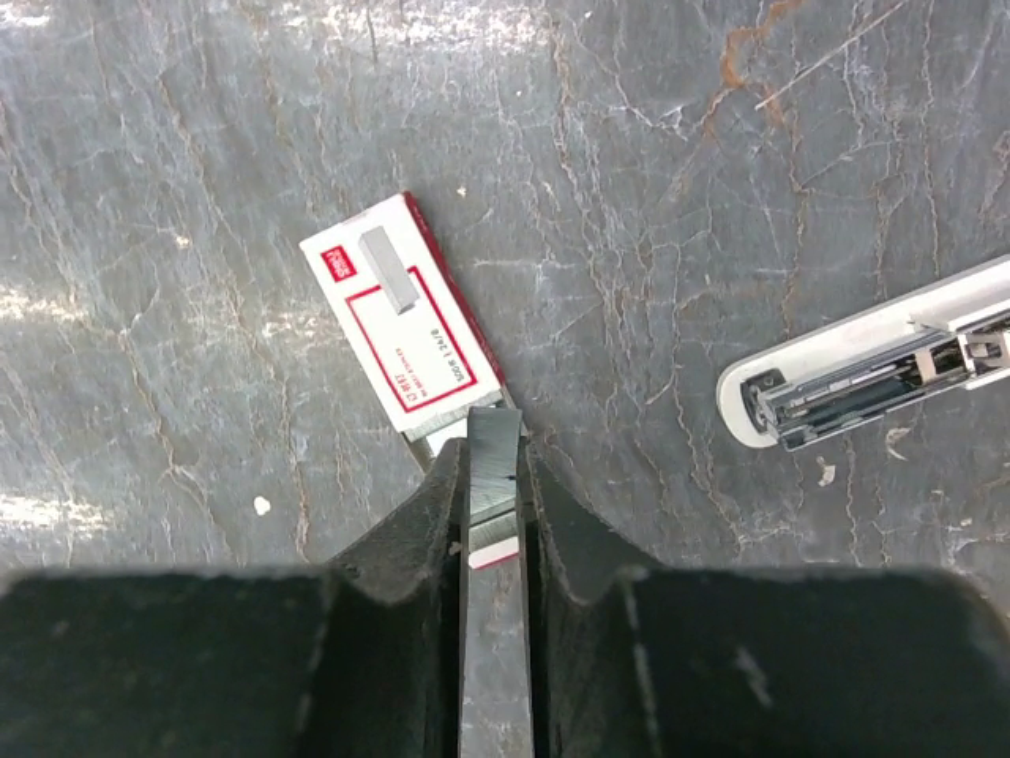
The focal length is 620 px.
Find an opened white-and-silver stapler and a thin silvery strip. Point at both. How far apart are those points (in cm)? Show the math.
Opened white-and-silver stapler: pixel (860, 371), depth ≈ 17.9 cm
Thin silvery strip: pixel (491, 430), depth ≈ 14.6 cm
Gap in the image plane ≈ 10.8 cm
Depth gap = 17.9 − 14.6 = 3.3 cm
Straight-line distance = √(gap in the image plane² + depth gap²) = √(10.8² + 3.3²) = 11.3 cm
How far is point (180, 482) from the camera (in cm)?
23.1
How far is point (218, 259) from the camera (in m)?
0.21
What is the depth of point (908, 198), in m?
0.19
